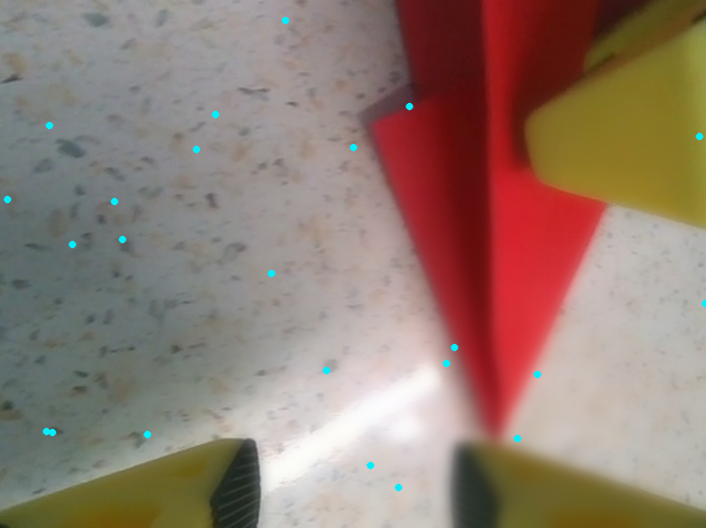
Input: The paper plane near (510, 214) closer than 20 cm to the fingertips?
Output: Yes.
